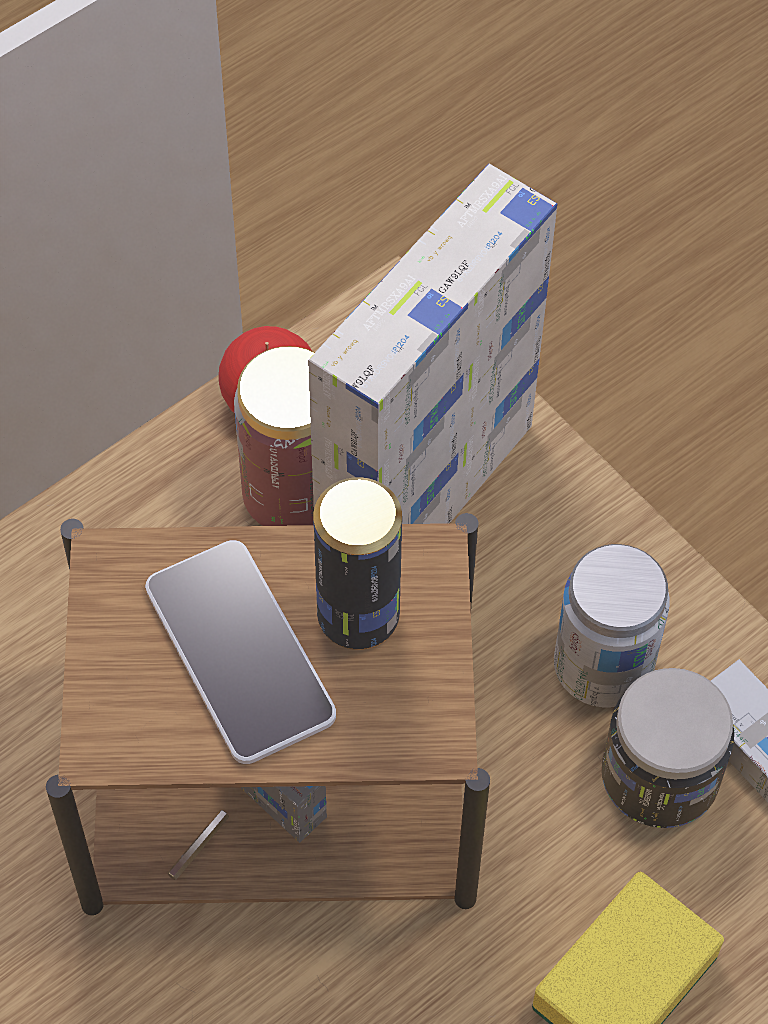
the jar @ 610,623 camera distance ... 1.60 metres
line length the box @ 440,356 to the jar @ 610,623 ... 0.22 metres
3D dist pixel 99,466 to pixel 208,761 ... 0.41 metres
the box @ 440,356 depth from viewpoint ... 1.55 metres
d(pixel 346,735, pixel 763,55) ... 1.76 metres
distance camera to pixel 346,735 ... 1.46 metres
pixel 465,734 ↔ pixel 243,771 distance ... 0.14 metres
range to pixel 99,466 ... 1.80 metres
